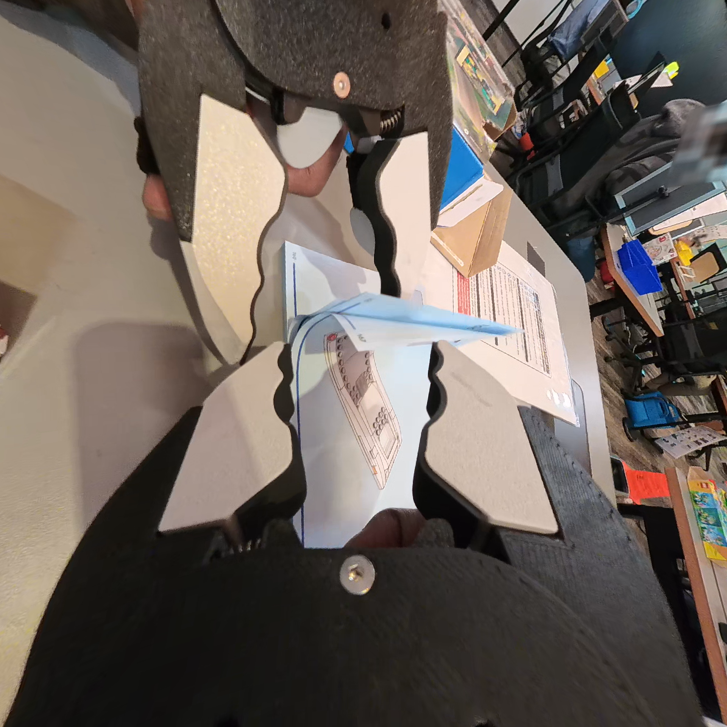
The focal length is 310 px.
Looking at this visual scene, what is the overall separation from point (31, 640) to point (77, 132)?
207mm

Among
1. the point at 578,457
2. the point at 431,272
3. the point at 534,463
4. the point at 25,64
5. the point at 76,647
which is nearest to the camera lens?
the point at 76,647

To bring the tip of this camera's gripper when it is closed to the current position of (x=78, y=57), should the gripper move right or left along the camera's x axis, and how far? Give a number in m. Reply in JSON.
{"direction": "left", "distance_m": 0.145}

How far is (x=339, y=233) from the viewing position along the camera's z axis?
23.1 cm

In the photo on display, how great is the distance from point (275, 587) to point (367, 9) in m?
0.147

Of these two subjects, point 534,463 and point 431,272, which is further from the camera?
point 431,272

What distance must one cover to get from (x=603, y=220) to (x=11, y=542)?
207.8cm

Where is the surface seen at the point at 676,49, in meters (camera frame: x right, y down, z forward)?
(3.475, -3.488, 3.391)

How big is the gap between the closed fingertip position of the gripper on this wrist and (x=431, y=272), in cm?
17.4

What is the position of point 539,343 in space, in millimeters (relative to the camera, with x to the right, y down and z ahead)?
(220, -25, 382)

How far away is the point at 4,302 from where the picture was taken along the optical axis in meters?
0.116

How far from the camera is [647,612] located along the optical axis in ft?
0.160

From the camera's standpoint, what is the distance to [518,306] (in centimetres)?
37.6

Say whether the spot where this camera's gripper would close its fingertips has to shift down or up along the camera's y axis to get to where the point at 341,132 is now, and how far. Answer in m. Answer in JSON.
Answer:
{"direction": "up", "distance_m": 0.101}

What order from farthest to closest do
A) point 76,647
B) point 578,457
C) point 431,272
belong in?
point 578,457
point 431,272
point 76,647

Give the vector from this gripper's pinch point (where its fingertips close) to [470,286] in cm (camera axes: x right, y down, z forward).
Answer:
(11.4, -7.4, 17.8)

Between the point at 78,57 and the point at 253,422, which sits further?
the point at 78,57

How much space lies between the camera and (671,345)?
2994mm

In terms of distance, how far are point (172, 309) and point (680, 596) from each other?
1.747 metres

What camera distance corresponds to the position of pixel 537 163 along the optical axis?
2.009 metres

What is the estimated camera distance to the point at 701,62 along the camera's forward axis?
337.9cm

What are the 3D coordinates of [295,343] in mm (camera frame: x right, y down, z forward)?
(-40, -12, 178)

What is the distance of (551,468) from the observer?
7.2cm

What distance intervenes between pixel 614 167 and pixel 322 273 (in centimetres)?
214.0

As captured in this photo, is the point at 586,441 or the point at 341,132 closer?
the point at 341,132

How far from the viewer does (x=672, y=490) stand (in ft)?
3.695
